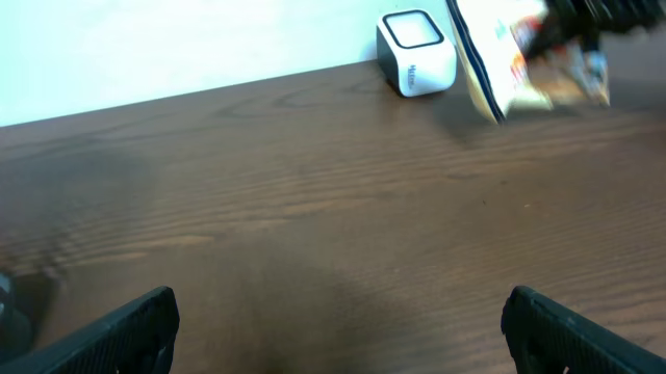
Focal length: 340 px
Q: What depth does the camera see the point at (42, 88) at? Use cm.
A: It's 50.7 centimetres away.
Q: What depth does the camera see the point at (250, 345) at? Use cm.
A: It's 23.3 centimetres away.
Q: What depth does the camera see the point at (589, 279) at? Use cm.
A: It's 25.0 centimetres away.
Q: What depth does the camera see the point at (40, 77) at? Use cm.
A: It's 49.7 centimetres away.
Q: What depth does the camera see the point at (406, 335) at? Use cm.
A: It's 22.9 centimetres away.
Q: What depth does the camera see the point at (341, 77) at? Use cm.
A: It's 55.6 centimetres away.
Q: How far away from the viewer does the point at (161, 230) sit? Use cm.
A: 32.4 centimetres from the camera.
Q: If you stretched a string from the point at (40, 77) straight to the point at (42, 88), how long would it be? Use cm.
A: Just about 1.8 centimetres.
